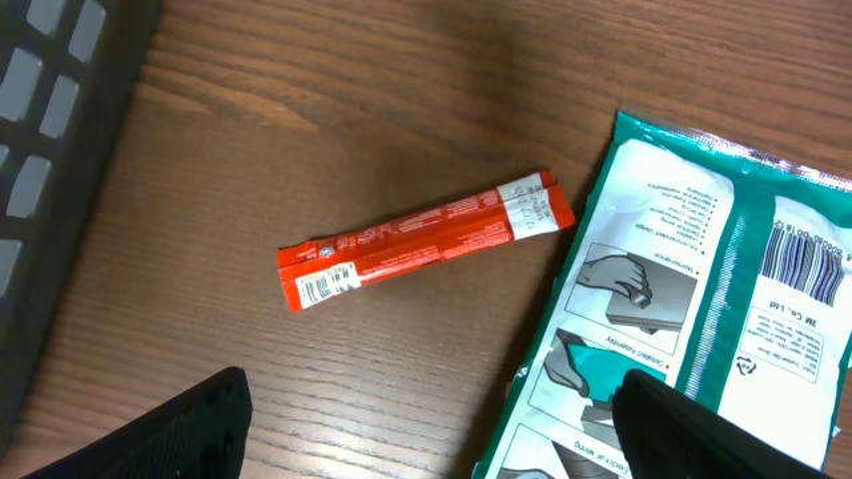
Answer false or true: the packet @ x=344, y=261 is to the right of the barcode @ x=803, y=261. false
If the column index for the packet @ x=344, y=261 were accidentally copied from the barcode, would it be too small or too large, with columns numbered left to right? too large
